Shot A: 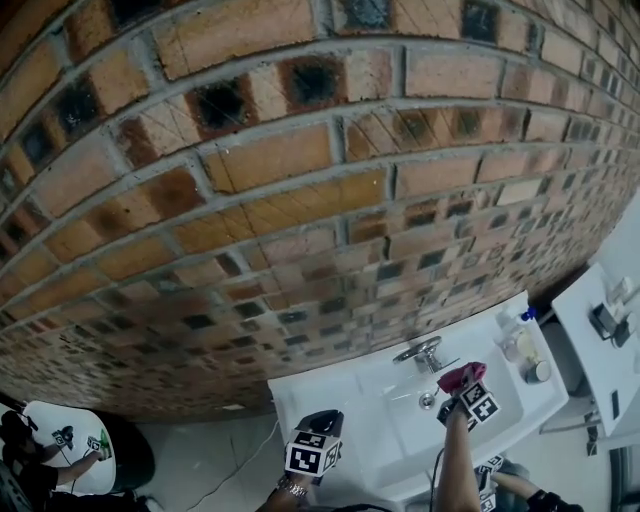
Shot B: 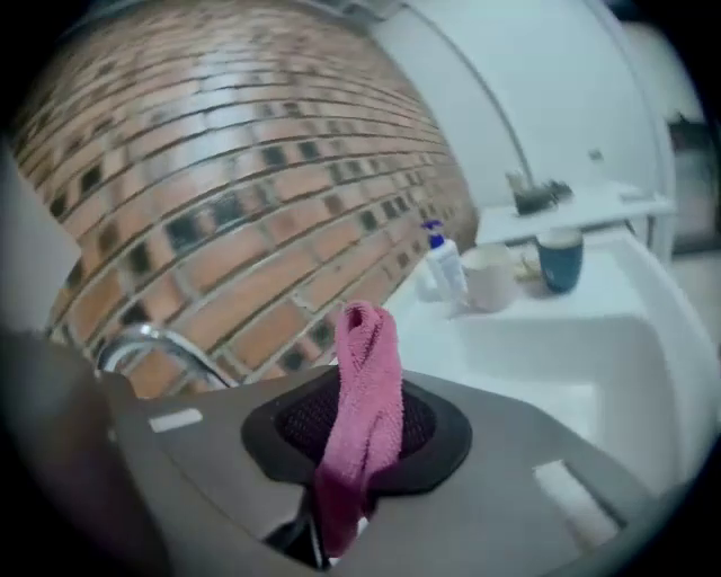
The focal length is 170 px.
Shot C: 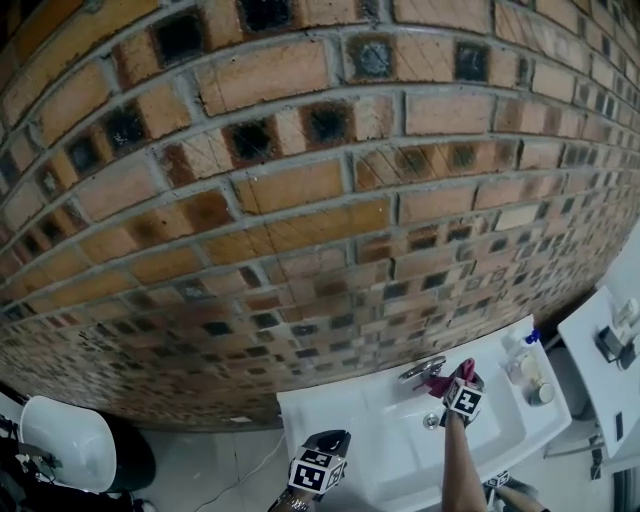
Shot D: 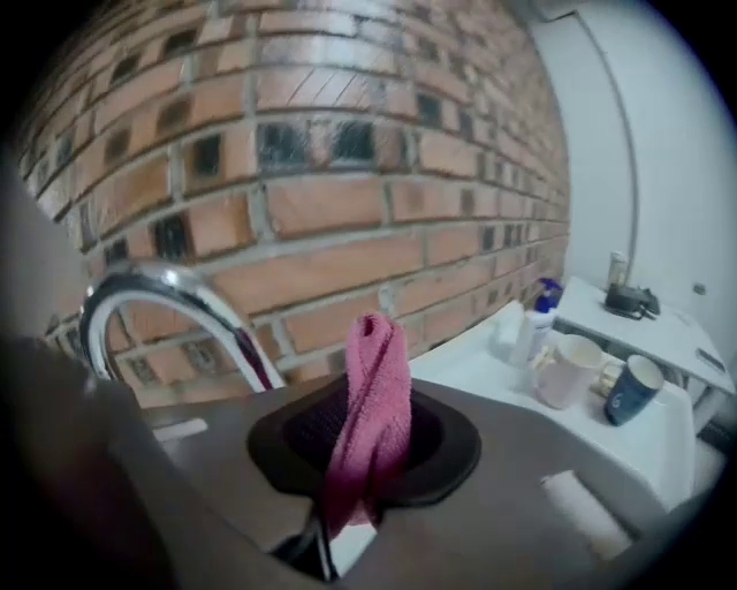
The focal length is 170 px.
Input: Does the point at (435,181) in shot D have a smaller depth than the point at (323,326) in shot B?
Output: yes
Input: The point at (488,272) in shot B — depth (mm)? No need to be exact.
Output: 218
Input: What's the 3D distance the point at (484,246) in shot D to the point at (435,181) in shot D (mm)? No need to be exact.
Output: 154
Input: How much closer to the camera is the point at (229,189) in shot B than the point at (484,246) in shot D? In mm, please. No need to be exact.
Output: 74
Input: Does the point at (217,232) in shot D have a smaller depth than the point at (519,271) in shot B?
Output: yes
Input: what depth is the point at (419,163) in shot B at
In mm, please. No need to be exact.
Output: 530
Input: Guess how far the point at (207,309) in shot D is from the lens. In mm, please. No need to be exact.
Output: 73
